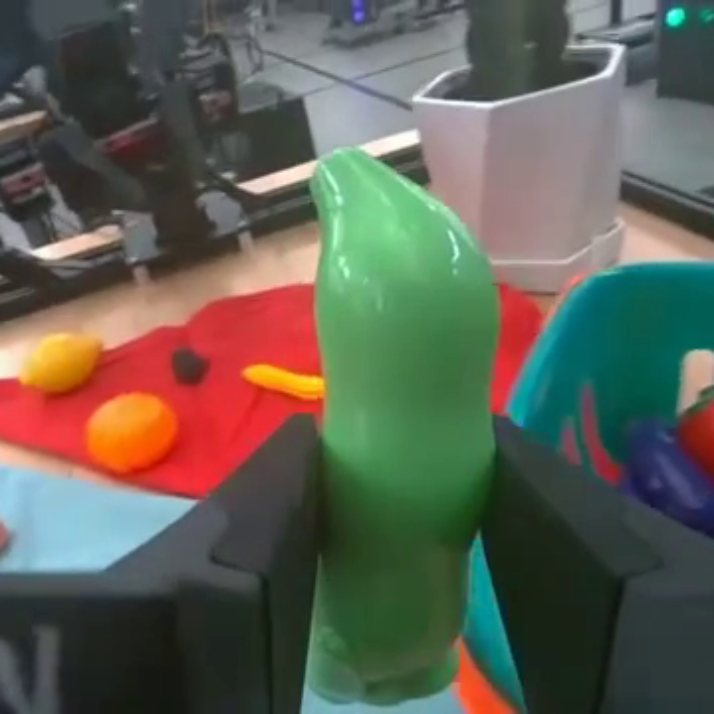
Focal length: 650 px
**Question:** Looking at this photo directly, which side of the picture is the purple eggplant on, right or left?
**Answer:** right

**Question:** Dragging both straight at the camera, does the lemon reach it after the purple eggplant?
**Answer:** yes

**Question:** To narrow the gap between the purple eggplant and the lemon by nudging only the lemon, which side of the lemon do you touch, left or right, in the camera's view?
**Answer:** left

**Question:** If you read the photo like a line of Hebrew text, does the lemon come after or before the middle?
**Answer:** after

